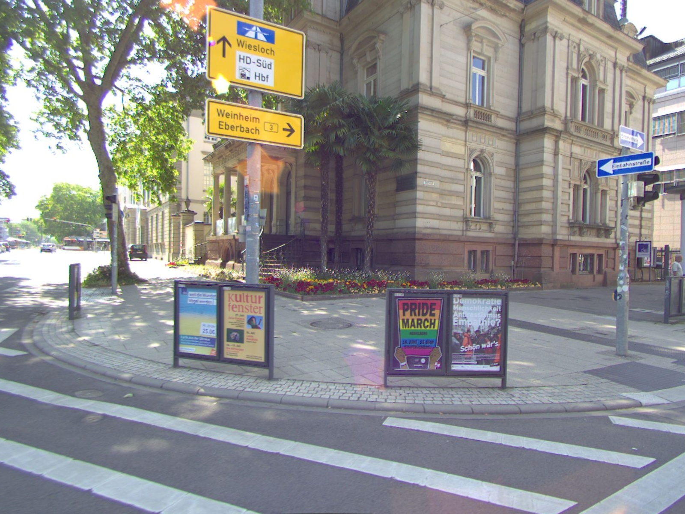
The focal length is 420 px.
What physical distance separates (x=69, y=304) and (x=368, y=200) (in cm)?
1048

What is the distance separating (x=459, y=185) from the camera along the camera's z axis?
1775 centimetres

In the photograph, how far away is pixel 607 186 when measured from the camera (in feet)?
71.3

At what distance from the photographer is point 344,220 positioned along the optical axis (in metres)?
20.4

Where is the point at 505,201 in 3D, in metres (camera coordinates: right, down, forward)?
(7.44, -2.41, 19.52)

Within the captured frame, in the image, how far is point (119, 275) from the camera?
16303 mm

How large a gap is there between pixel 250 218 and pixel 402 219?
10.0 m

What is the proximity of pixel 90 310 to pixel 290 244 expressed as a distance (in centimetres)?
1008

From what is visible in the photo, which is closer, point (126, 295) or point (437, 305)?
point (437, 305)

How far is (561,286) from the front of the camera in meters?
18.1

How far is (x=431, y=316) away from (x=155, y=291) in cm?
1029

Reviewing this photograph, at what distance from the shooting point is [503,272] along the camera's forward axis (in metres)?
17.3

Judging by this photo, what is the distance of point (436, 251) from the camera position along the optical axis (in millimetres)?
16977

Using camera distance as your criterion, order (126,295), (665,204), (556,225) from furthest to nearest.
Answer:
(665,204)
(556,225)
(126,295)

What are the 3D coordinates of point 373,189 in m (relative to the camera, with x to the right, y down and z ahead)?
(1.35, -2.81, 18.37)

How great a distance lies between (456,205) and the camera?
17733 mm

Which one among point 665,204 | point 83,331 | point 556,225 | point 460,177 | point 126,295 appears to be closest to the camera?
point 83,331

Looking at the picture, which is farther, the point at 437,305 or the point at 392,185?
the point at 392,185

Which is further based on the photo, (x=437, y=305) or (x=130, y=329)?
(x=130, y=329)

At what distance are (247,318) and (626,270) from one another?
89.2ft

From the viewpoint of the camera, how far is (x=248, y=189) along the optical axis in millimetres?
7578

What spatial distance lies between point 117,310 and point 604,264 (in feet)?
72.7

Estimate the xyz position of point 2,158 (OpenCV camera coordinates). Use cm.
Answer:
(-3104, -862, 3750)
